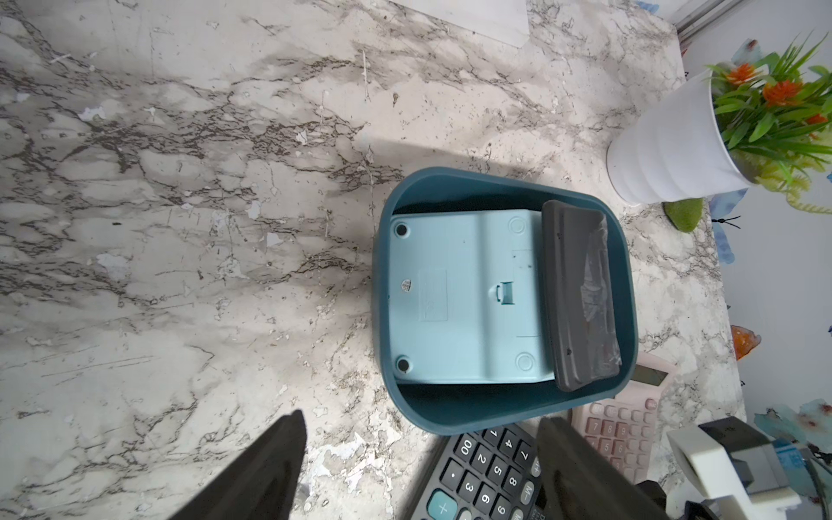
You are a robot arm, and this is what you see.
the black calculator seen at 481,482 left/right of gripper: right
wrist frame vert delta from the gripper's centerline to the black calculator seen at 481,482: down by 6.6 in
gripper tip distance to the blue storage box seen at 492,407: 5.4 in
gripper advance to level with the black calculator seen at 481,482: 2.9 in
